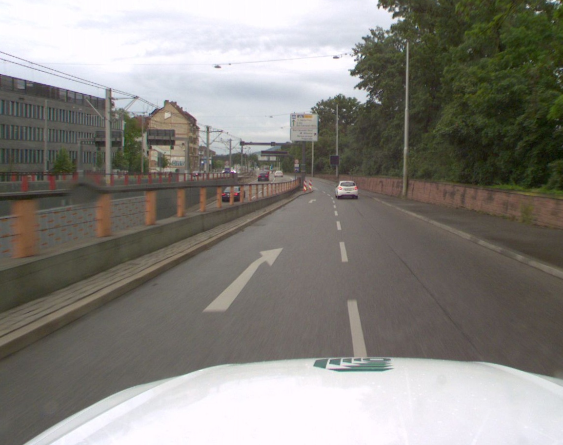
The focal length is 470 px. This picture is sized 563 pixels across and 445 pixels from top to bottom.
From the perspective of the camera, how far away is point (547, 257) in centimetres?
788

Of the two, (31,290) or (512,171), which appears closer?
(31,290)

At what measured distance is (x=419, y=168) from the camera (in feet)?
116

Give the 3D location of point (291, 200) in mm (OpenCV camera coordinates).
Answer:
(988, -1643, 34870)

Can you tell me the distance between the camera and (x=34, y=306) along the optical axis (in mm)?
5728

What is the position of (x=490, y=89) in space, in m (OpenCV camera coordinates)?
(9.41, -5.87, 19.67)

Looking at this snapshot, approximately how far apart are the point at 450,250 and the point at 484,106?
1237 cm

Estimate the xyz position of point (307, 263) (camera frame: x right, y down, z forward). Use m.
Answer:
(0.53, 0.73, 8.79)

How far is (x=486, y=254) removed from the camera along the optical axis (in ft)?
30.1

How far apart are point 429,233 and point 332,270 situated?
596 cm

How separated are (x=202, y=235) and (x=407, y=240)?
5158 millimetres

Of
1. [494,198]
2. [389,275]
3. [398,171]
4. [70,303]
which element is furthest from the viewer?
[398,171]

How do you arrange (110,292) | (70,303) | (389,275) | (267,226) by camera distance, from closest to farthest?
(70,303), (110,292), (389,275), (267,226)

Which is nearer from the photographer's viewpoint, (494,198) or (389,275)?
(389,275)

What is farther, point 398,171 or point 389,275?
point 398,171

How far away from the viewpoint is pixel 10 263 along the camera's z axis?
224 inches

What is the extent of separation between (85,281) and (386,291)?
163 inches

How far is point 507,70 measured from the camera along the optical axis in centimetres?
1825

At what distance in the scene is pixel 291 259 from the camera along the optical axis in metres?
9.33

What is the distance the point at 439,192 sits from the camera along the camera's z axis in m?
25.8

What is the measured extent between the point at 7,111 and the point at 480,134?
77.2 meters

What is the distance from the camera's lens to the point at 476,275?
7.14 meters

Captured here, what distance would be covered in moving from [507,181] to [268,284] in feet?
58.1
